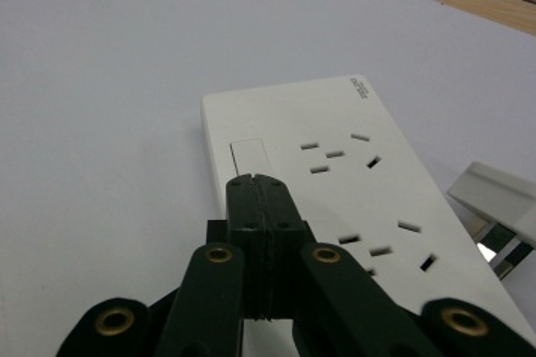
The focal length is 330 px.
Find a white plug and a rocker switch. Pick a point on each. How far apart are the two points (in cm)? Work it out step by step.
White plug: pixel (502, 201), depth ≈ 11.2 cm
Rocker switch: pixel (250, 157), depth ≈ 13.7 cm
Difference in the image plane ≈ 8.6 cm
Depth difference = 13.7 - 11.2 = 2.5 cm
Straight-line distance = √(difference in the image plane² + depth difference²) = √(8.6² + 2.5²) = 9.0 cm
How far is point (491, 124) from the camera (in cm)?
17.8
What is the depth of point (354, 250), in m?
0.113
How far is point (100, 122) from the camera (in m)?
0.185
